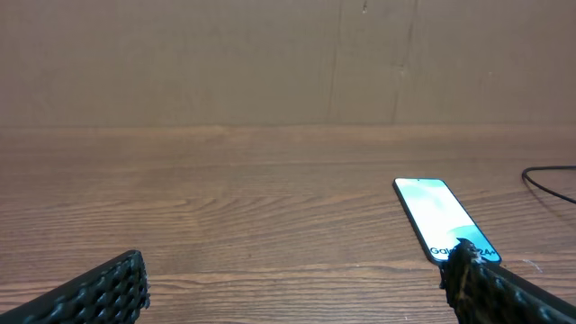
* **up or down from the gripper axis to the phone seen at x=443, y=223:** down
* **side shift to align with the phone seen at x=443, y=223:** 18.9 cm to the right
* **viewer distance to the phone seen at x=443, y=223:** 35.4 cm
